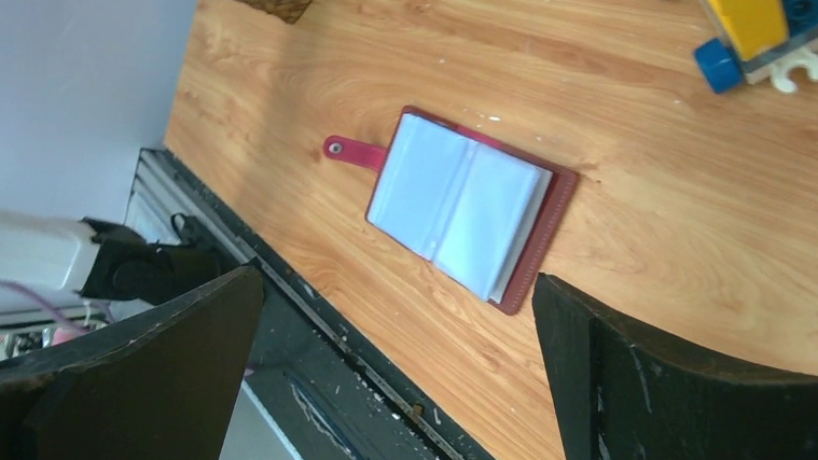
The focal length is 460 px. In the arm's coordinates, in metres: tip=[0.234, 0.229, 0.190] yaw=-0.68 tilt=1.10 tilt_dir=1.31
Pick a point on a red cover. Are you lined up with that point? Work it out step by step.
Red cover: at (343, 150)
Going straight down, the gripper lands at: (583, 268)
Error right in the picture ≈ -0.187 m
Error up in the picture ≈ 0.097 m
Picture right, in the arm's axes = (cos(yaw), sin(yaw)) = (cos(-0.68), sin(-0.68)) = (0.778, -0.629)
Picture up, in the arm's axes = (-sin(yaw), cos(yaw)) = (0.629, 0.778)
Move = error right × picture right + error up × picture up = -0.187 × (0.778, -0.629) + 0.097 × (0.629, 0.778) = (-0.084, 0.193) m
Goal = tip + move = (0.234, 0.229) + (-0.084, 0.193) = (0.150, 0.422) m
Length of the move = √((-0.084)² + 0.193²) = 0.210 m
Lined up (within 0.02 m)? 0.210 ≥ 0.02, so no
